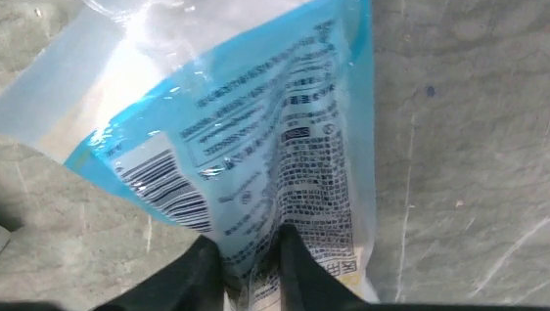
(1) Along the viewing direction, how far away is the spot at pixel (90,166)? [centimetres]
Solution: 12.2 centimetres
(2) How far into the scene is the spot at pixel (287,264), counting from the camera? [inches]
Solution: 4.2 inches
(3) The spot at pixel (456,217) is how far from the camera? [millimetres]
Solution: 158 millimetres
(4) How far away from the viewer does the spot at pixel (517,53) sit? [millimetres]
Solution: 127 millimetres
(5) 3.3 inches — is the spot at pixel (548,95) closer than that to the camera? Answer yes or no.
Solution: no
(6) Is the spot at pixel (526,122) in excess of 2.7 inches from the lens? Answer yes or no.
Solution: yes
